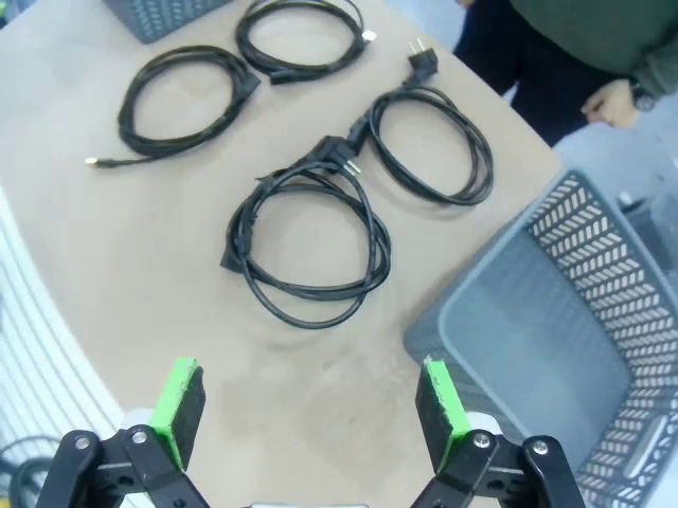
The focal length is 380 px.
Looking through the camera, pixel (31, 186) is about 37 centimetres away.
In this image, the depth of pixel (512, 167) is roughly 44 centimetres.
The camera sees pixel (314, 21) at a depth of 47 centimetres.
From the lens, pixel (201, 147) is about 40 centimetres away.
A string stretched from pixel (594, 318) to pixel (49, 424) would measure 65 centimetres.
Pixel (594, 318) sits 40 centimetres from the camera.
